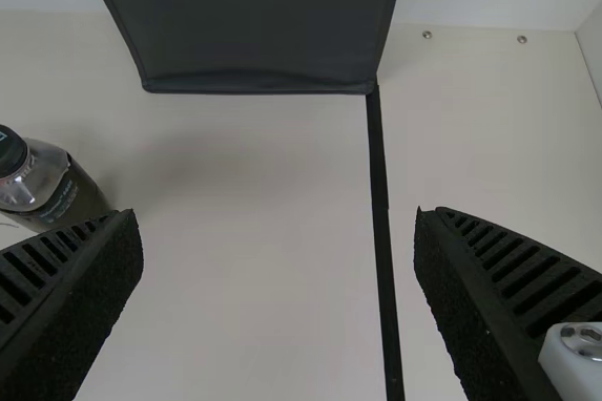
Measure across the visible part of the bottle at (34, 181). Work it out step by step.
Physical size ~ 6.9 cm
Edges: (15, 220), (53, 145)
Size in pixels = sqrt((53 - 15)**2 + (220 - 145)**2) = 84 px
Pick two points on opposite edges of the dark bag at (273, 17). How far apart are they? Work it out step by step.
Physical size ~ 28.9 cm
Edges: (113, 17), (390, 17)
Size in pixels = 390 - 113 = 277 px
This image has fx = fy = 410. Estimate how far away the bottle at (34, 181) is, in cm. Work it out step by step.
Distance = focal length * physical size / size in pixels = 410 * 6.9 / 84 = 33.7 cm
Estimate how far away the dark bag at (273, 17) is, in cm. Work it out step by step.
Distance = focal length * physical size / size in pixels = 410 * 28.9 / 277 = 42.8 cm
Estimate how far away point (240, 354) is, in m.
0.399
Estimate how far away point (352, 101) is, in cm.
53.5
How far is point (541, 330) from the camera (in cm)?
7.3
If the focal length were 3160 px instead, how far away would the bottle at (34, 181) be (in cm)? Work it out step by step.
Distance = focal length * physical size / size in pixels = 3160 * 6.9 / 84 = 259.6 cm
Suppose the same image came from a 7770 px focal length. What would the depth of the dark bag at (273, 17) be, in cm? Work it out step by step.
Distance = focal length * physical size / size in pixels = 7770 * 28.9 / 277 = 810.7 cm
